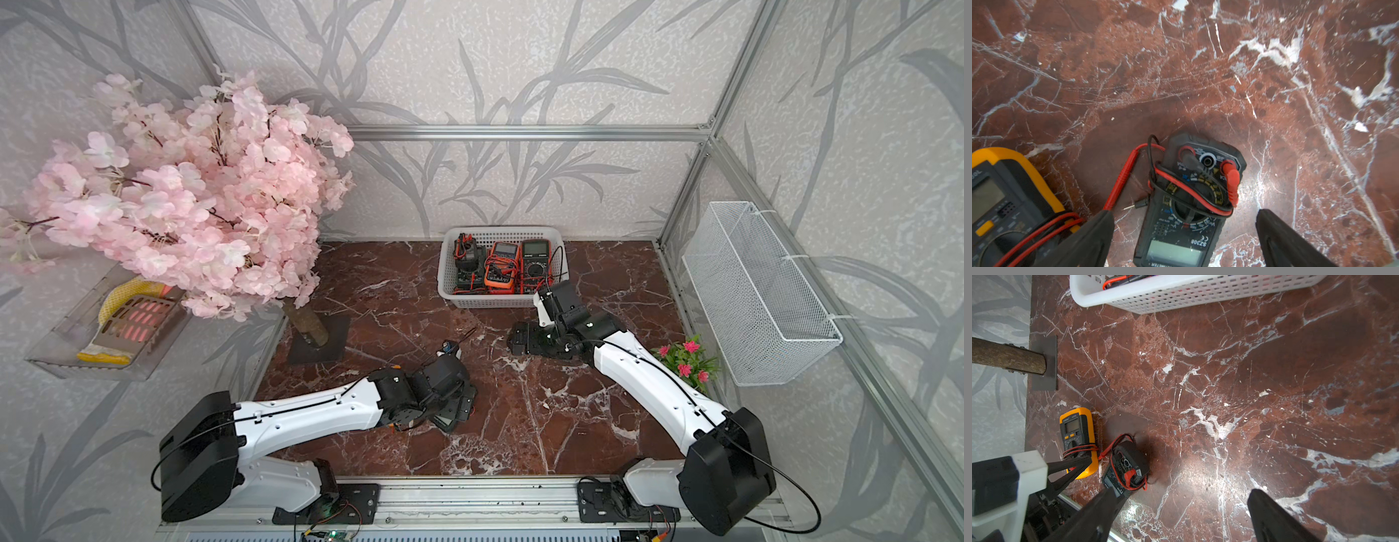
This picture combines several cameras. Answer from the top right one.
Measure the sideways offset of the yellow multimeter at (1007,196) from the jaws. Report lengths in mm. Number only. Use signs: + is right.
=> -141
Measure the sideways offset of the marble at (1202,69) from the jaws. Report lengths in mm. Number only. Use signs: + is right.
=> 21
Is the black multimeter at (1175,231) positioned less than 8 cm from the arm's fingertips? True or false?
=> True.
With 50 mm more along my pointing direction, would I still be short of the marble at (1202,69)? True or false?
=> True.
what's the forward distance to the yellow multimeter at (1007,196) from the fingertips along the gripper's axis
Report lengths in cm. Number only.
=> 2.2
